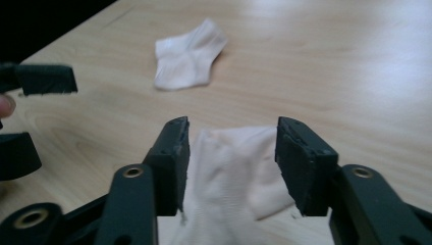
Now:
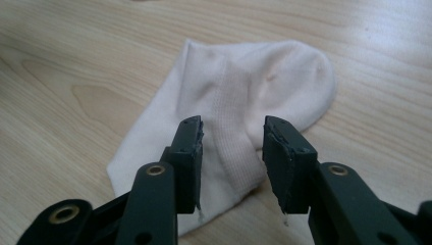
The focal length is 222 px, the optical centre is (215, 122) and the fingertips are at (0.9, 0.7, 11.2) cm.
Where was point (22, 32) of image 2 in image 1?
[78, 119]
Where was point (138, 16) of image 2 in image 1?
[163, 105]
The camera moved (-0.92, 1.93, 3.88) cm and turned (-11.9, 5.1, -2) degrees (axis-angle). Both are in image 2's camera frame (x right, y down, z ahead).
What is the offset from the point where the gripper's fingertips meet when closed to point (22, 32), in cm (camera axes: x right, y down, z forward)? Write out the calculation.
Same point in image 1: (78, 119)
Lens distortion: small
Corrected for the turn = (78, 119) rotated by (11.9, -5.1, 2) degrees = (46, 65)
Parallax in y = 65 - 32 = 33 px
Pixels from centre = 65 - 122 = -57 px
Depth = (focal length · move down - pixels from centre · move ahead) / parallax = (222 · 1.93 - (-57) · 3.88) / 33 = (428.46 - (-221.16)) / 33 = 649.62 / 33 = 19.7 cm
Right of the camera = (x - centre x) · depth / focal length = (22 - 215) · 19.7 / 222 = -17.1 cm
Down from the camera = (y - centre y) · depth / focal length = (32 - 122) · 19.7 / 222 = -8.0 cm
From the fingertips = (right, down, depth) - fingertips = (-17.1, -8.0, 19.7) - (0.9, 0.7, 11.2) = (-18.0, -8.7, 8.5) cm
Between the fingers? no
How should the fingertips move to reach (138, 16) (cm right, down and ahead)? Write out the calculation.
Same point in image 1: (163, 105)
Lens distortion: small
Corrected for the turn = (163, 105) rotated by (11.9, -5.1, 2) degrees = (141, 54)
Parallax in y = 54 - 16 = 38 px
Pixels from centre = 54 - 122 = -68 px
Depth = (focal length · move down - pixels from centre · move ahead) / parallax = (222 · 1.93 - (-68) · 3.88) / 38 = (428.46 - (-263.84)) / 38 = 692.3 / 38 = 18.2 cm
Right of the camera = (x - centre x) · depth / focal length = (138 - 215) · 18.2 / 222 = -6.3 cm
Down from the camera = (y - centre y) · depth / focal length = (16 - 122) · 18.2 / 222 = -8.7 cm
From the fingertips = (right, down, depth) - fingertips = (-6.3, -8.7, 18.2) - (0.9, 0.7, 11.2) = (-7.2, -9.4, 7.0) cm
Between the fingers? no
